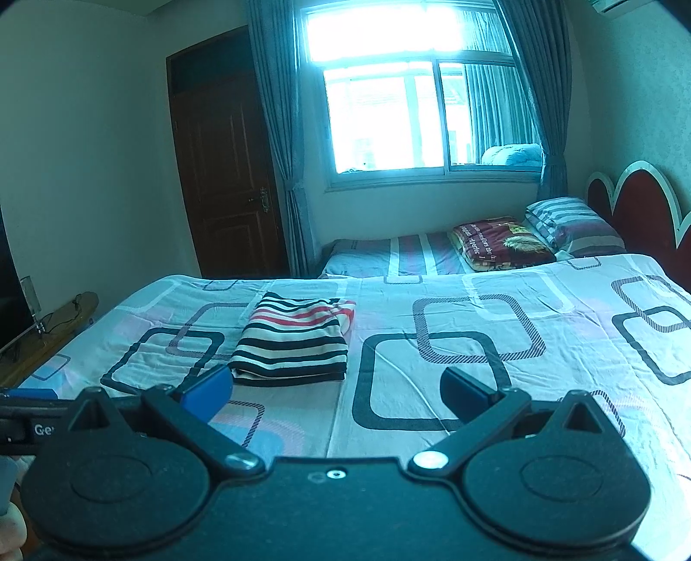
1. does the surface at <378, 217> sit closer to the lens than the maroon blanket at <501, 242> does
no
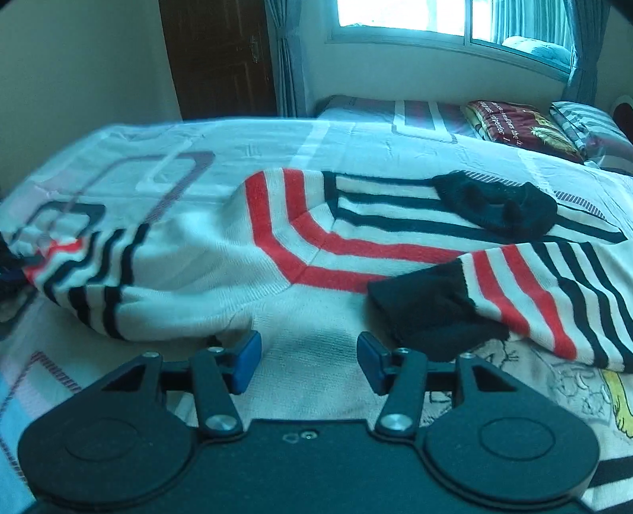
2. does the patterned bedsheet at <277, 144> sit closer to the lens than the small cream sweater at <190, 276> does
no
